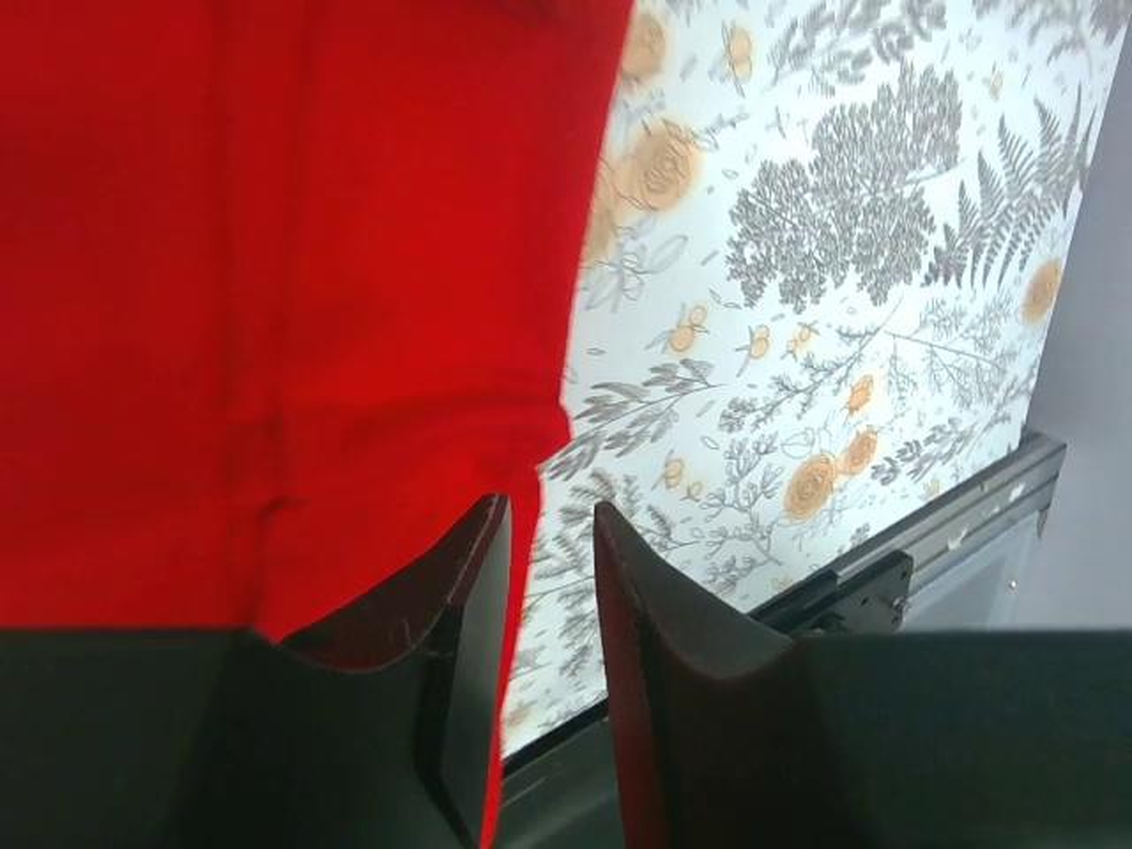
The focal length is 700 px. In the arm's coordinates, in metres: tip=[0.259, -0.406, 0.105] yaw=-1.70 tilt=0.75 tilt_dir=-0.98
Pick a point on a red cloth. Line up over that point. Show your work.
Red cloth: at (292, 220)
Going straight down, the gripper lands at: (386, 394)
Gap right in the image ≈ -0.021 m
Gap up in the image ≈ 0.054 m
Image right, in the arm's axes = (cos(yaw), sin(yaw)) = (cos(-1.70), sin(-1.70)) = (-0.129, -0.992)
Image up, in the arm's axes = (-sin(yaw), cos(yaw)) = (0.992, -0.129)
Move = gap right · image right + gap up · image up = -0.021 · (-0.129, -0.992) + 0.054 · (0.992, -0.129) = (0.056, 0.014) m
Goal = tip + move = (0.259, -0.406) + (0.056, 0.014) = (0.315, -0.392) m
Distance to move = √(0.056² + 0.014²) = 0.058 m
Already lined up (within 0.02 m)? 0.058 ≥ 0.02, so no
